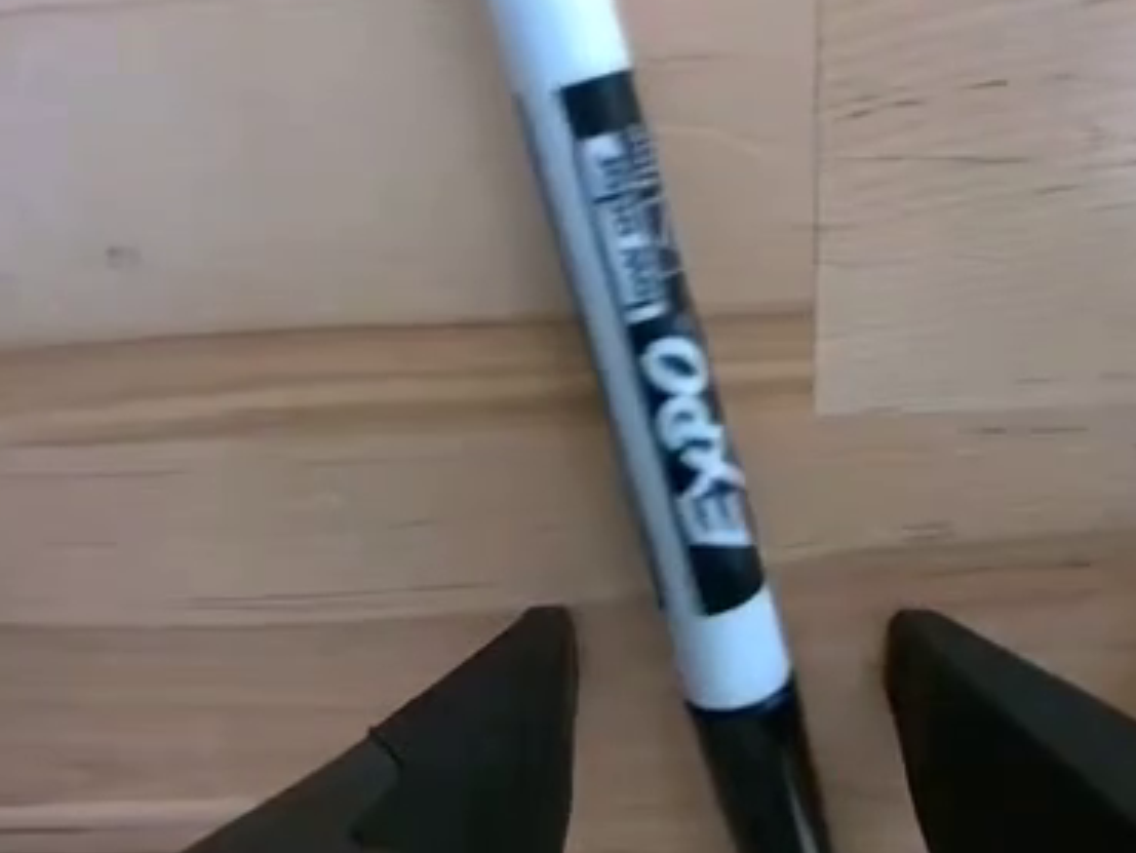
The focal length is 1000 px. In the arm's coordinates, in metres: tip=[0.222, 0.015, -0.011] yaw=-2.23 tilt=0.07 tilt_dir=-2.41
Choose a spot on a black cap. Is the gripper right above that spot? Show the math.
Black cap: at (780, 851)
Where the gripper would land: (757, 663)
Offset right in the picture ≈ 0.001 m
Offset up in the picture ≈ -0.014 m
Picture right, in the arm's axes = (cos(yaw), sin(yaw)) = (cos(-2.23), sin(-2.23)) = (-0.612, -0.790)
Picture up, in the arm's axes = (-sin(yaw), cos(yaw)) = (0.790, -0.612)
Move = offset right × picture right + offset up × picture up = 0.001 × (-0.612, -0.790) + (-0.014) × (0.790, -0.612) = (-0.012, 0.008) m
New position = tip + move = (0.222, 0.015) + (-0.012, 0.008) = (0.210, 0.023) m
Distance to move = √((-0.012)² + 0.008²) = 0.014 m
Lined up (within 0.02 m)? 0.014 < 0.02, so yes
